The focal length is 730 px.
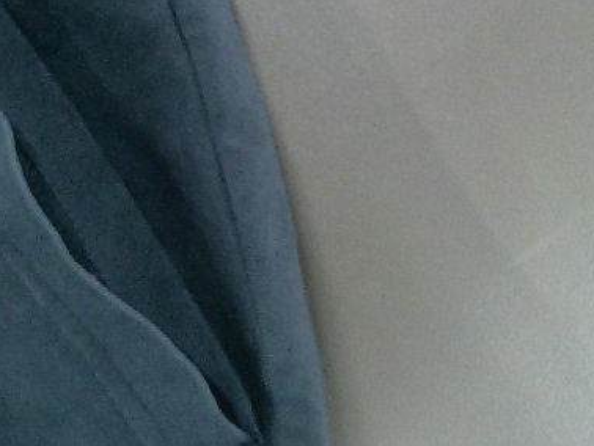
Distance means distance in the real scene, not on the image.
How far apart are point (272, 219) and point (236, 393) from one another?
0.04 meters

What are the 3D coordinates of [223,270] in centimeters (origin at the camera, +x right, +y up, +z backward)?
(-1.7, -1.1, -17.4)

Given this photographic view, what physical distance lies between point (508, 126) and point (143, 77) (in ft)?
0.29

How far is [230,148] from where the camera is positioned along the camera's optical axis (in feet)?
0.56

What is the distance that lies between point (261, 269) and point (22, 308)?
2.36 inches

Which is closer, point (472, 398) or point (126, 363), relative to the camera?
point (126, 363)

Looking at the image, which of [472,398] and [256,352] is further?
[472,398]

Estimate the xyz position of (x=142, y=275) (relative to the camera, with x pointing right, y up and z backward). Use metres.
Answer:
(-0.037, -0.013, -0.174)

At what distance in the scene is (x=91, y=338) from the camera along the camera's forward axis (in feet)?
0.56

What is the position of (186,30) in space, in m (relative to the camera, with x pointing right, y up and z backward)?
(-0.026, 0.046, -0.168)

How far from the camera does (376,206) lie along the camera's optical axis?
187 millimetres

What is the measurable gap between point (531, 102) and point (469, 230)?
35mm

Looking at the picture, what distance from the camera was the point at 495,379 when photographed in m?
0.20

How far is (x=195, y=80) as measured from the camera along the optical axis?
0.17 metres

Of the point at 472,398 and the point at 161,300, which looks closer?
the point at 161,300

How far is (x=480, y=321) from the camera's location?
0.19 m

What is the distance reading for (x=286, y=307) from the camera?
0.577 ft

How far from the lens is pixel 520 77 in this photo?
18.1 cm

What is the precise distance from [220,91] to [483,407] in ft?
0.35

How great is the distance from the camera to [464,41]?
17.9cm

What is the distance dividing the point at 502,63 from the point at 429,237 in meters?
0.05
